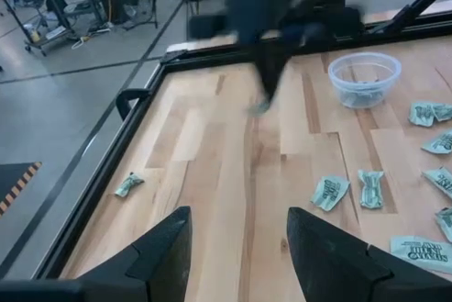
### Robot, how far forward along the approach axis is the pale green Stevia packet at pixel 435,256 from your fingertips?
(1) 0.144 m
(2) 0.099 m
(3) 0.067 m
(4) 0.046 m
1

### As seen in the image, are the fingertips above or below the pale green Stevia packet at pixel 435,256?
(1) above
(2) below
1

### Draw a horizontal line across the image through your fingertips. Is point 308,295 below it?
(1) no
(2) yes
2

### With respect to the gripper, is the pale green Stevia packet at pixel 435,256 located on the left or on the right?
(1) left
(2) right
2

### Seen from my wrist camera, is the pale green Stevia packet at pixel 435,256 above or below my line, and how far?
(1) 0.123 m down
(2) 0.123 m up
1

